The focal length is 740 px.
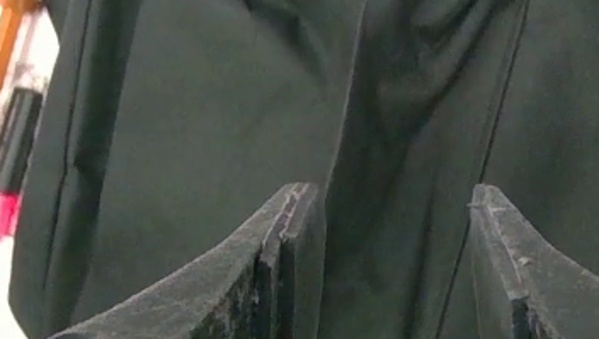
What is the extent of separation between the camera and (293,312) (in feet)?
0.40

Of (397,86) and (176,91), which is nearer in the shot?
(397,86)

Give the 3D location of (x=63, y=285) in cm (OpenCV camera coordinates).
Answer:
(-11.3, 5.5, 38.9)

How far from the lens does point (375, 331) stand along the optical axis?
28.6cm

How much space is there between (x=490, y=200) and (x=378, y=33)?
0.14 m

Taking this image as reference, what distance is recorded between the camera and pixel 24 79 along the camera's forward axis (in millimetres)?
558

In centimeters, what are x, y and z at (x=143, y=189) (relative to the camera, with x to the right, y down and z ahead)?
(-7.1, 0.9, 36.4)

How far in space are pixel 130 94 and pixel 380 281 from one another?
0.508 ft

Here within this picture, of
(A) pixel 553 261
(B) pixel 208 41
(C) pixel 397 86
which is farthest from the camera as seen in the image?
(B) pixel 208 41

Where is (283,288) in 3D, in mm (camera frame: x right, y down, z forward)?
(-2, 18, 114)

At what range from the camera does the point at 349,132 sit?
0.25 metres

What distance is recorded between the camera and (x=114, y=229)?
373mm

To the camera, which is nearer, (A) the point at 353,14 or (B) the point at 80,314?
(A) the point at 353,14

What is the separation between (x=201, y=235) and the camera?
0.35 metres

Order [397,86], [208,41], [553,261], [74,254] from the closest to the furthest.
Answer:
[553,261] < [397,86] < [208,41] < [74,254]

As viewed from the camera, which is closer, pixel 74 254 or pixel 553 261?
pixel 553 261

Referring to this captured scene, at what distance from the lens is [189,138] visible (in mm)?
350

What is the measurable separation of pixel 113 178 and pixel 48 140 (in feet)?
0.15

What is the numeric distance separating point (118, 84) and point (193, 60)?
49 millimetres

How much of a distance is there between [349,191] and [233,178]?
0.10 m

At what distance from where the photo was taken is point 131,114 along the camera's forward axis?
36.2 cm

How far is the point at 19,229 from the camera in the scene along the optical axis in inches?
16.03

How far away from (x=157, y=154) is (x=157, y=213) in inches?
1.09
